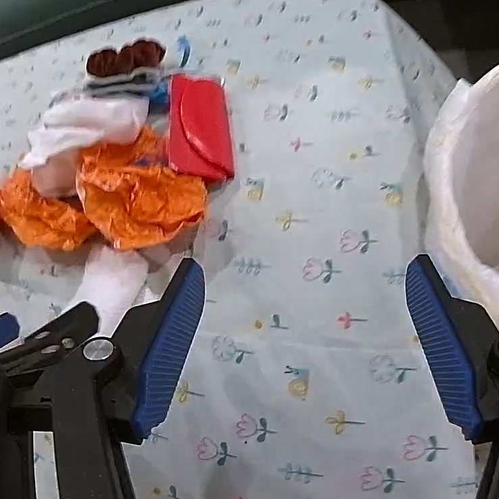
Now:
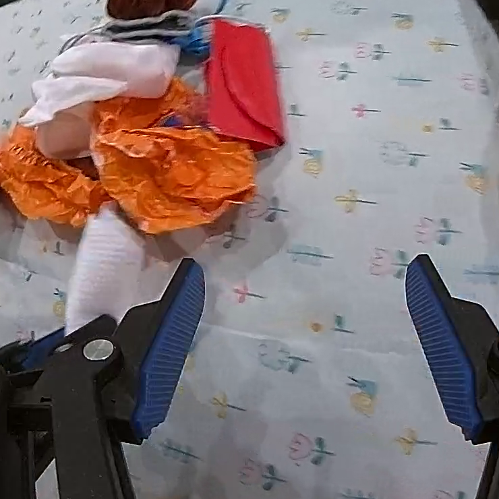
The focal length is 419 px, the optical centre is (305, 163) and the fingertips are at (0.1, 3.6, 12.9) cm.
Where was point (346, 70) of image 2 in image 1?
[287, 110]
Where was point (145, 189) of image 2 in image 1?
[118, 216]
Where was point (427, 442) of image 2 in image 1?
[356, 422]
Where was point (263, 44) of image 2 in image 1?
[216, 93]
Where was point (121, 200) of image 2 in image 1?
[99, 226]
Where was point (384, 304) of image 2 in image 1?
[315, 305]
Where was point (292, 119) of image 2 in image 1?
[240, 155]
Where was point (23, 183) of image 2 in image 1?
[22, 217]
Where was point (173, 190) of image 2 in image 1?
[139, 216]
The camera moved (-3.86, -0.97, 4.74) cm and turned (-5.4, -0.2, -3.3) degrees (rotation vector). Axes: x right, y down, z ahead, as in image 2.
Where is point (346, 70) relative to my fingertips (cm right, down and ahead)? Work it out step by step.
Same point in image 1: (287, 110)
Lens distortion: small
Without the rotation = (287, 110) rotated by (5.4, 0.2, 3.3) degrees = (292, 68)
Shift in x = 292 - 346 = -54 px
Pixels from centre = 292 - 305 = -13 px
Depth = (focal length · move right - pixels from centre · move ahead) / shift = (419 · (-3.86) - (-13) · 4.74) / (-54) = (-1617.34 - (-61.62)) / (-54) = -1555.72 / (-54) = 28.8 cm
Right of the camera = (x - centre x) · depth / focal length = (346 - 305) · 28.8 / 419 = 2.8 cm
Down from the camera = (y - centre y) · depth / focal length = (70 - 163) · 28.8 / 419 = -6.4 cm
From the fingertips = (right, down, depth) - fingertips = (2.8, -6.4, 28.8) - (0.1, 3.6, 12.9) = (2.7, -10.0, 15.9) cm
Would the fingertips close on that exact spot? no
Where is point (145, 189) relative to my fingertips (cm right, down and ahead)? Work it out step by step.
Same point in image 1: (118, 216)
Lens distortion: too large to triangulate
Depth ≈ 20.4 cm
Right of the camera ≈ -8.2 cm
Down from the camera ≈ 1.3 cm
From the fingertips = (right, down, depth) - fingertips = (-8.2, 1.3, 20.4) - (0.1, 3.6, 12.9) = (-8.3, -2.3, 7.5) cm
Would the fingertips close on that exact spot? no
